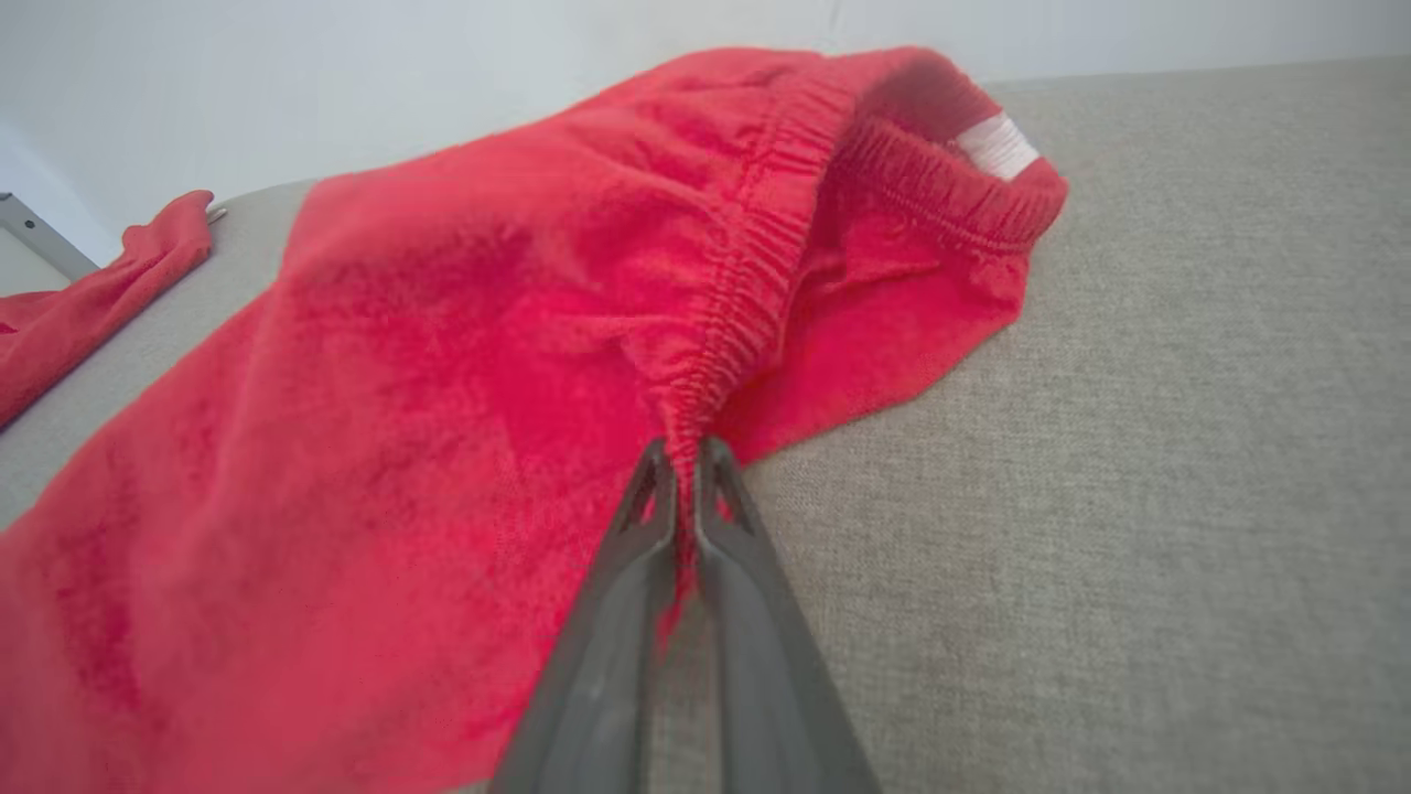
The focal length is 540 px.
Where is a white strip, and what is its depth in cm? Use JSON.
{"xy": [997, 147], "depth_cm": 13.5}
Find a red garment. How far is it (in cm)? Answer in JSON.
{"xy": [718, 255], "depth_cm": 10.9}
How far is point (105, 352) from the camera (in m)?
0.268
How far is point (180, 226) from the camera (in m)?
0.331
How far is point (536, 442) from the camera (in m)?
0.120
